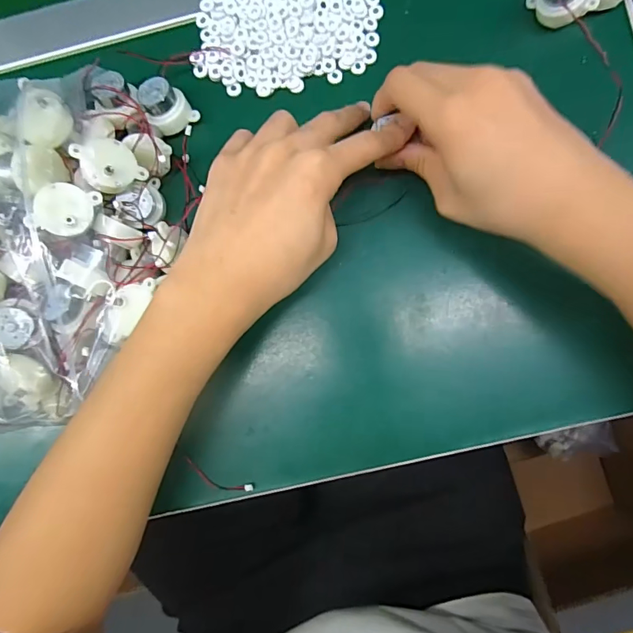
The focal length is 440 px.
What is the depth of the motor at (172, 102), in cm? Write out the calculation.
Opposite edges: (143, 82), (183, 130)
Real span: about 4.4 cm
Span in the image = sqrt((183 - 143)^2 + (130 - 82)^2) = 62 px
Distance from the camera = focal length * real span / span in the image = 440 * 4.4 / 62 = 31.2 cm
